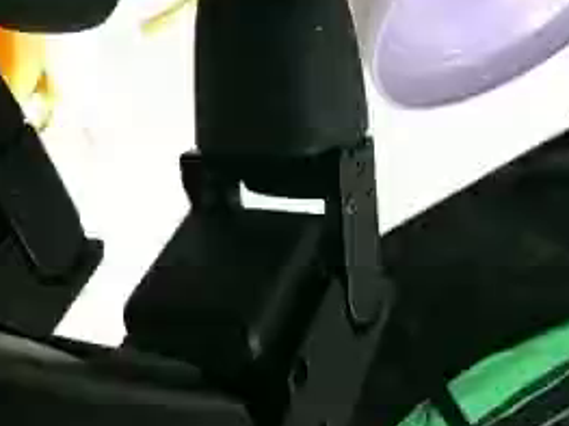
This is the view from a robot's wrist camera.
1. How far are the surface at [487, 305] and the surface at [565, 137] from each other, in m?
My estimate is 0.245 metres.
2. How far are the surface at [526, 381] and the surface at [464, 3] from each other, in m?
My estimate is 0.765 metres.
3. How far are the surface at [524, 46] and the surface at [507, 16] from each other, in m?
My estimate is 0.025 metres.
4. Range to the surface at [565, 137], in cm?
Maybe 104.1 centimetres.
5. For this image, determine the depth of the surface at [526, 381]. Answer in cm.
Depth: 105.8 centimetres.
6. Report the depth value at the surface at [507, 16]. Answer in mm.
The camera is 419 millimetres from the surface at [507, 16].
